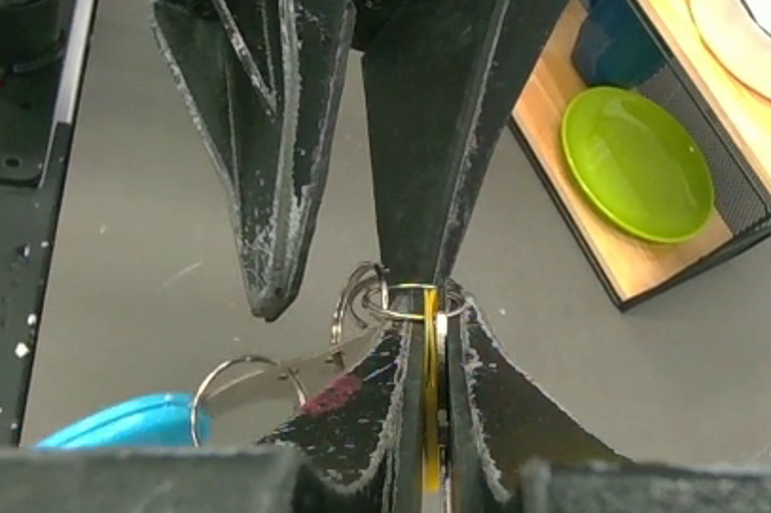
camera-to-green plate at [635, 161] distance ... 62.0 centimeters
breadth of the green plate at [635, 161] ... 14.8 centimeters
